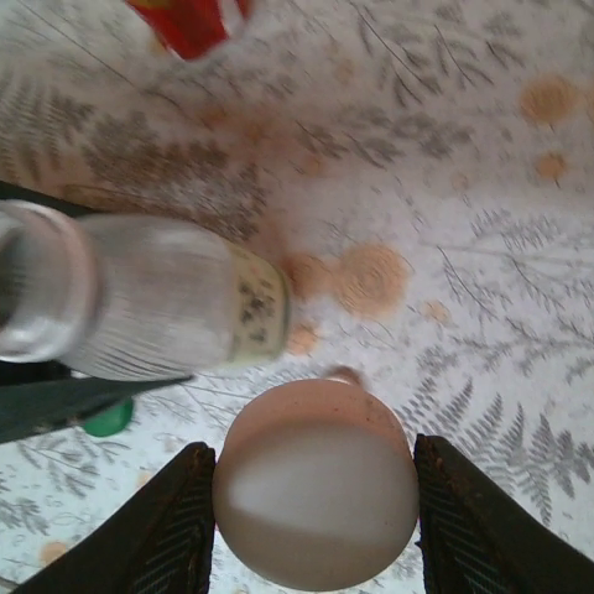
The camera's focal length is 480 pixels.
Q: How far would my fingertips travel in a straight line to get to the round white cap in centimetres?
A: about 0.8cm
